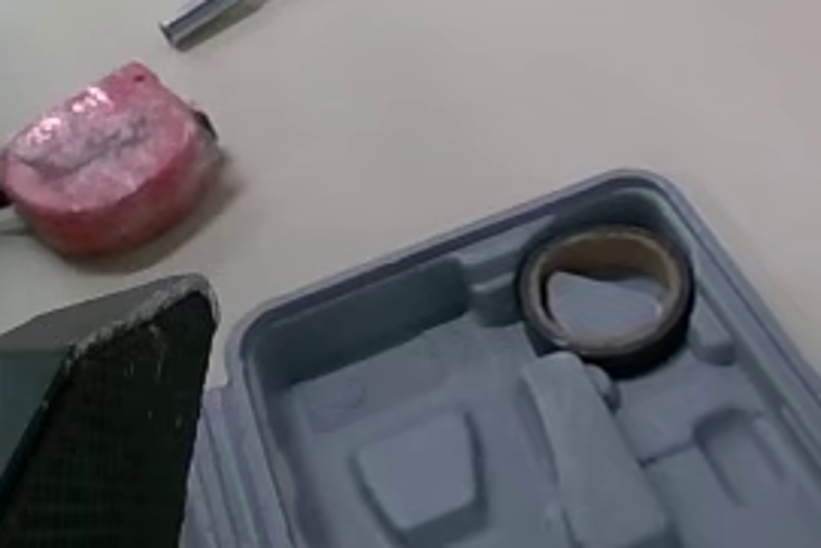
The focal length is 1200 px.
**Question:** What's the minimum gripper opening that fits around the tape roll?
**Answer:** about 4.2 centimetres

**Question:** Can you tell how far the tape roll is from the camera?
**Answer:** about 30.2 centimetres

